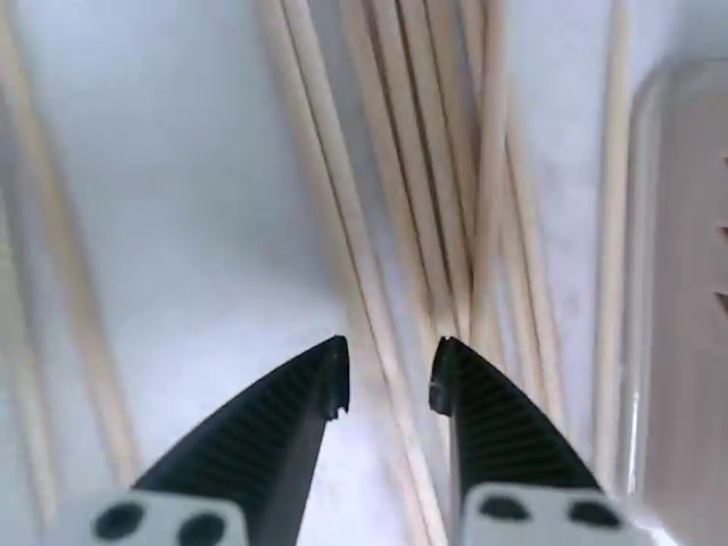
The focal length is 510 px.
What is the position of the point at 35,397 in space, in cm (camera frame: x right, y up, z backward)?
(-9.2, -3.4, -13.9)

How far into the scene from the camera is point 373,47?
5.33 inches

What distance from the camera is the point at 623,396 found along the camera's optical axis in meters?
0.172

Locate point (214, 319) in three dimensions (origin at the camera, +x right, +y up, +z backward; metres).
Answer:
(-0.045, -0.013, -0.145)

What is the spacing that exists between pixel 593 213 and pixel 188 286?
122 mm

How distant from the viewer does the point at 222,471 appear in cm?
8.7

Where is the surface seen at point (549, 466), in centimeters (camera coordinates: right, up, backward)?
(2.9, -3.2, -8.6)

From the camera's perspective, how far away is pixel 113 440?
0.476 ft

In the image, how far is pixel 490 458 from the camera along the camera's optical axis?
0.089m

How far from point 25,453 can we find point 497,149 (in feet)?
0.512

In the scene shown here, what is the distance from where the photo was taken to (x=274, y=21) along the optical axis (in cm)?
13.0

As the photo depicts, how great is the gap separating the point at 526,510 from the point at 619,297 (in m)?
0.107

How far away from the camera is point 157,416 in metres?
0.147

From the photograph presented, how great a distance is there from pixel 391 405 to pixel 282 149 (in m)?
0.083

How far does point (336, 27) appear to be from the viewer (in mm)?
133

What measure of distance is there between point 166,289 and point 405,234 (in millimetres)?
68

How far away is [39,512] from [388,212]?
0.131m

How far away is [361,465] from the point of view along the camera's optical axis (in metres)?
0.161
